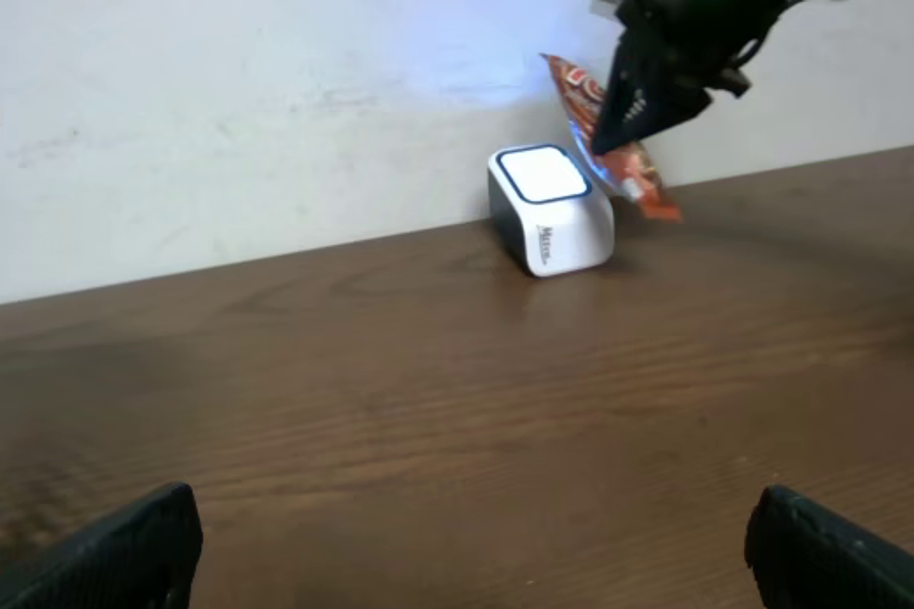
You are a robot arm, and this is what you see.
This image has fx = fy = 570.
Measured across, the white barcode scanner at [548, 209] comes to 0.10 m.
